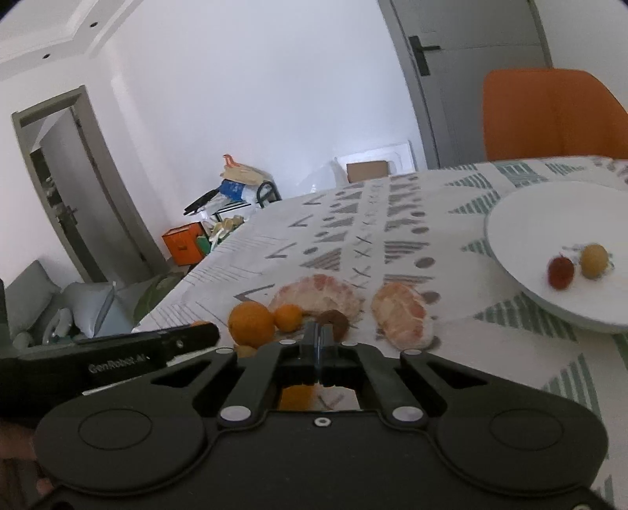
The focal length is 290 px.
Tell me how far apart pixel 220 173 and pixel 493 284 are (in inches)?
81.42

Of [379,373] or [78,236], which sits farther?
[78,236]

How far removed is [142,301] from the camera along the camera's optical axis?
224.3 centimetres

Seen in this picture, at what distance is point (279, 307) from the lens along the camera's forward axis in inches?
9.78

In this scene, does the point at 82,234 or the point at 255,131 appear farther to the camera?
the point at 82,234

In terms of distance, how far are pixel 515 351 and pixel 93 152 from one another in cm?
303.5

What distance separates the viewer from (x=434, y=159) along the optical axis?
1525 millimetres

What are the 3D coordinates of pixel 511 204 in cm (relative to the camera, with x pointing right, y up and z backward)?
(17.7, 5.2, -23.1)

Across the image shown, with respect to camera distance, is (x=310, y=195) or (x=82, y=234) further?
(x=82, y=234)

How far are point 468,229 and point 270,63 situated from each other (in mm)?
1737

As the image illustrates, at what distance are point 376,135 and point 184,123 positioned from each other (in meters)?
1.427

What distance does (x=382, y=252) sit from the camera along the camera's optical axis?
298 millimetres

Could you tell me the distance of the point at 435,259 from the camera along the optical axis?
26.0 centimetres

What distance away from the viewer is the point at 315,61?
1410 mm

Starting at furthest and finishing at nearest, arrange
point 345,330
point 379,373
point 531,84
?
point 531,84 → point 345,330 → point 379,373

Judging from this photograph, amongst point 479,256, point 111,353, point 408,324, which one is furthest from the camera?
point 479,256

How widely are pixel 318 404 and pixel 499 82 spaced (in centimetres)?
75.4

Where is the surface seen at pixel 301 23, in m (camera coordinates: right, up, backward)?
(-0.122, 1.361, -1.282)

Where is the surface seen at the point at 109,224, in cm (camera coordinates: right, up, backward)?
(-207.7, 33.8, -228.7)

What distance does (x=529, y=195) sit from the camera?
23.3 centimetres

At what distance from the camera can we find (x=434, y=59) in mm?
1201

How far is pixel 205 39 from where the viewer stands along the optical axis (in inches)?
57.07

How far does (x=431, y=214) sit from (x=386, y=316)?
0.170 meters
